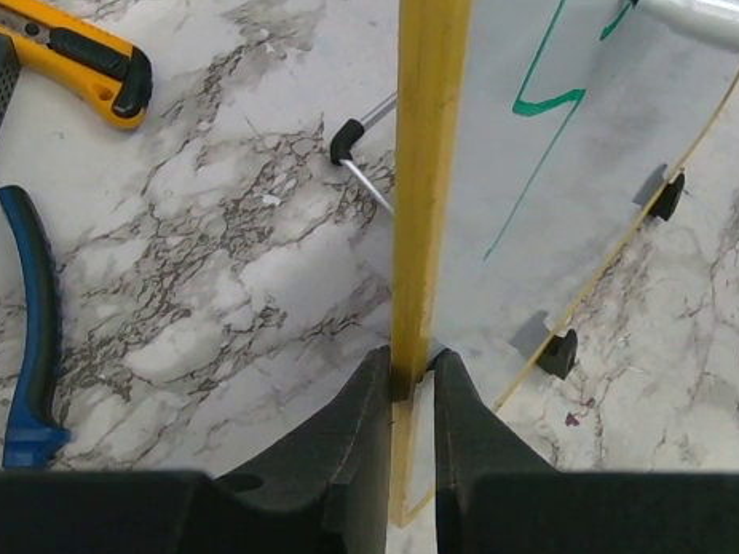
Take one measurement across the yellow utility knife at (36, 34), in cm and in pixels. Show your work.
Actual span ≈ 2.7 cm
Edge pixels: (20, 61), (53, 9)
Span in pixels = √((53 − 20)² + (61 − 9)²) = 62 px
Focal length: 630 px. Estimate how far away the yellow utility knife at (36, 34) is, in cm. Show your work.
Depth = focal length × actual span ÷ span in pixels = 630 × 2.7 ÷ 62 = 27.4 cm
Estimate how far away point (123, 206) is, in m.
0.274
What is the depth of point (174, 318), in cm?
27.0
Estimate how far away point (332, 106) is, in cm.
33.3
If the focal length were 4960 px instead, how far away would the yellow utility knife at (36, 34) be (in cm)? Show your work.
Depth = focal length × actual span ÷ span in pixels = 4960 × 2.7 ÷ 62 = 216.0 cm
